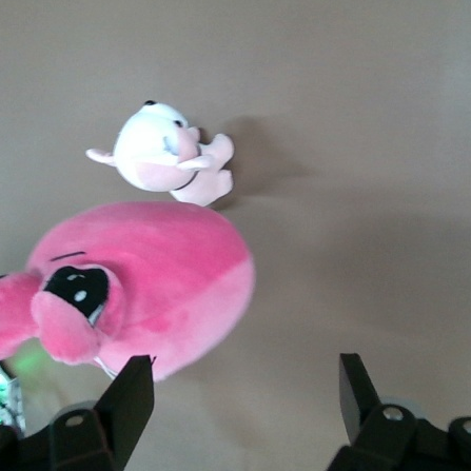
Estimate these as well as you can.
Please estimate how far the pink toy at pixel (125, 280) lies ahead of the gripper tips along its pointing axis.
7.2 cm
Is the pink toy at pixel (125, 280) left or right of the gripper, and by how much?
left by 7.2 cm
Q: Based on the wrist camera image, which vertical direction must the end effector shift to point directly at the pink toy at pixel (125, 280)?
up
